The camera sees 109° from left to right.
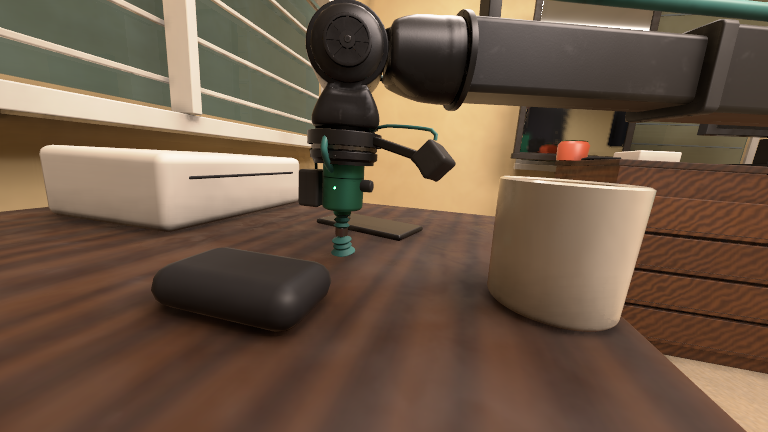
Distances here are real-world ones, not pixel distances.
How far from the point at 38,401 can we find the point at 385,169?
8.791 feet

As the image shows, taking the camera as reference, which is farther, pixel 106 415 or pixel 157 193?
pixel 157 193

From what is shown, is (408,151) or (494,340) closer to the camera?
(494,340)

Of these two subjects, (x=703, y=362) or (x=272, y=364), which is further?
(x=703, y=362)

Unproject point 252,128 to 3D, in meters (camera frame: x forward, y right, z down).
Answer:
(1.044, -0.491, -0.327)

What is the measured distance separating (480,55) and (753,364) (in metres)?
2.12

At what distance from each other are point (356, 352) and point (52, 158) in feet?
1.48

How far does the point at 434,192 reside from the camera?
8.697 ft

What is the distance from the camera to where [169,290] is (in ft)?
0.52

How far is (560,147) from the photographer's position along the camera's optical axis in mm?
1834

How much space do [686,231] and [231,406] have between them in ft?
5.98

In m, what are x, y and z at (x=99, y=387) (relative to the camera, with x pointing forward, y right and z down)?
(0.114, -0.116, 0.070)

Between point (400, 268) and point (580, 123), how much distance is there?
7.615 feet

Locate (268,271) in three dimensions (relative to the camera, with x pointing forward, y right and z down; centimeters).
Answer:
(16.7, -6.9, 3.3)

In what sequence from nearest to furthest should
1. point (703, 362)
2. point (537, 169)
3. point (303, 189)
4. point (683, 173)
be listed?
1. point (303, 189)
2. point (683, 173)
3. point (703, 362)
4. point (537, 169)

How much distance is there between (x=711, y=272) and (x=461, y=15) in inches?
70.42

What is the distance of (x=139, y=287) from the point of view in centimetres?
19.5

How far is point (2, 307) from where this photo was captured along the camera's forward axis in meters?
0.16

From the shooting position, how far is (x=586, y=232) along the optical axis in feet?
0.52

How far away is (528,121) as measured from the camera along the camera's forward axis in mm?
2065

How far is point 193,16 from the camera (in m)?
0.75

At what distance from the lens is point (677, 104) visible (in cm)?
27.4

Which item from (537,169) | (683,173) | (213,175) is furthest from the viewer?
(537,169)
